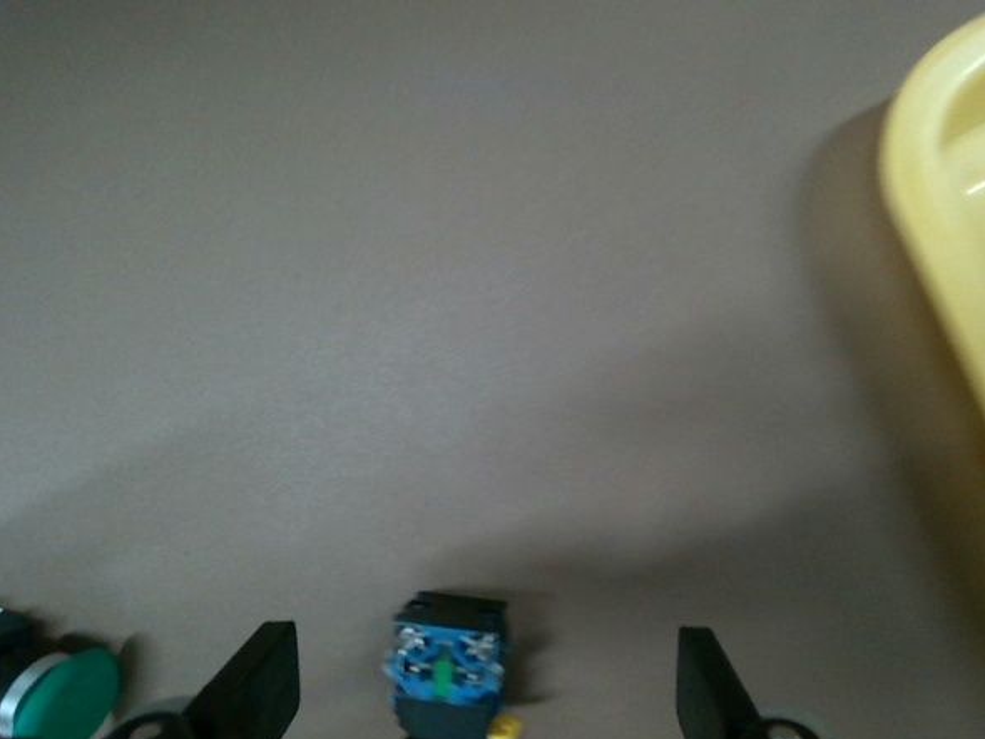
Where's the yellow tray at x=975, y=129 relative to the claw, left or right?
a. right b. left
a
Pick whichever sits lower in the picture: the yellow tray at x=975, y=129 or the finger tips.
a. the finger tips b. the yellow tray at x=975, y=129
a
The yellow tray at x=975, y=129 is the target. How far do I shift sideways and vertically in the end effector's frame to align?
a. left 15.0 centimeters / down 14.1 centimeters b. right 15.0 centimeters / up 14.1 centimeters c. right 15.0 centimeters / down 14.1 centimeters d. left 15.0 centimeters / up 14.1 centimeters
b
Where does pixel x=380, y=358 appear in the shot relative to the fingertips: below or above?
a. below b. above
b
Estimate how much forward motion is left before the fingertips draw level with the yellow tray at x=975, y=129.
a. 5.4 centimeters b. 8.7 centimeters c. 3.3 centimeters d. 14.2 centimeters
a
